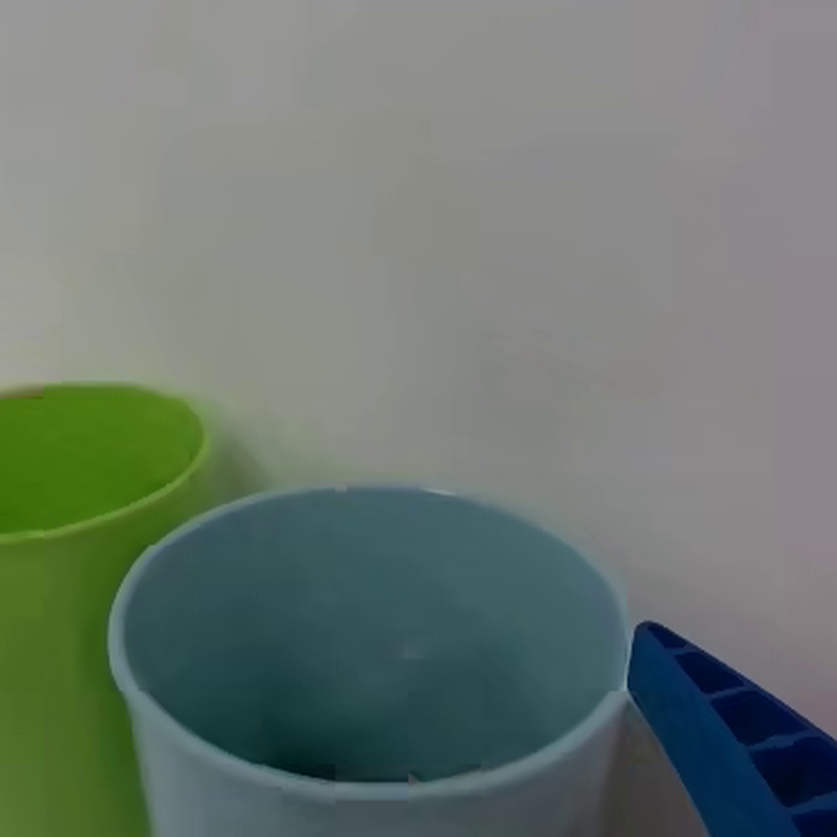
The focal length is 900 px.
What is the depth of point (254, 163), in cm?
39.1
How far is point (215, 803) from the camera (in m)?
0.238
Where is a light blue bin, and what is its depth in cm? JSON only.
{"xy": [372, 792], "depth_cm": 21.7}
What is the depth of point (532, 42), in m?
0.300
